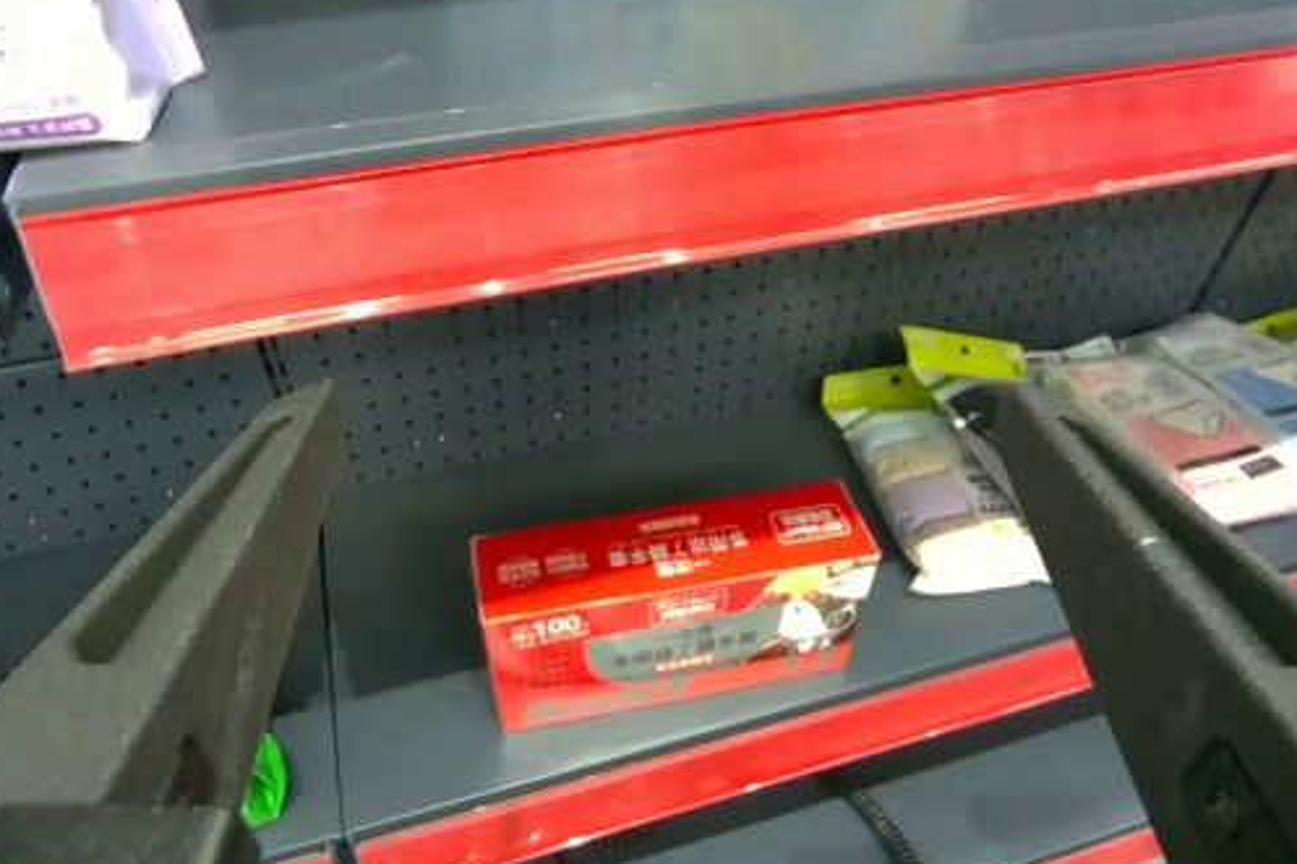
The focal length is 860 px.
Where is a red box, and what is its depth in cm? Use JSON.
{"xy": [666, 604], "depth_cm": 49.1}
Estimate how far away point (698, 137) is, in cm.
24.9
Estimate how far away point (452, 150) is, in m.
0.24
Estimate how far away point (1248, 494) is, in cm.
65.1
